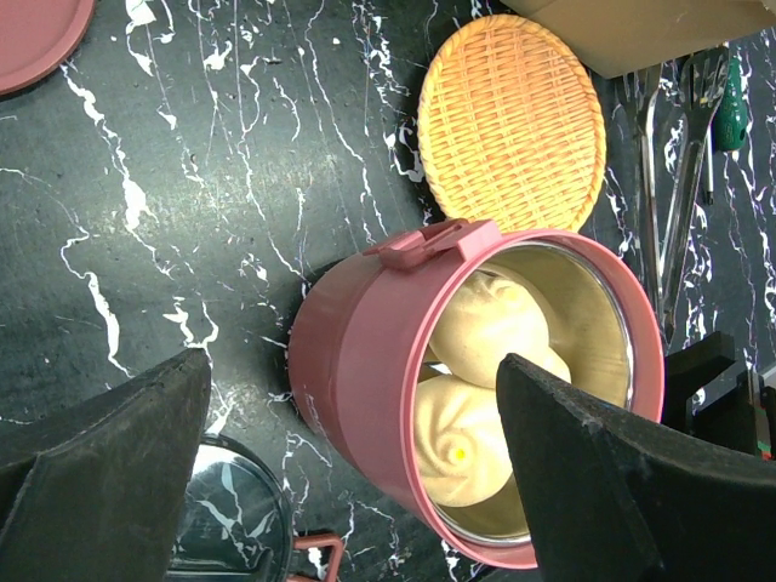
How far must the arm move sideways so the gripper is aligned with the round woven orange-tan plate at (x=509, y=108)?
Right by 11.8 cm
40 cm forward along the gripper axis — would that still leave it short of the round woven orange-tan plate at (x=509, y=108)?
No
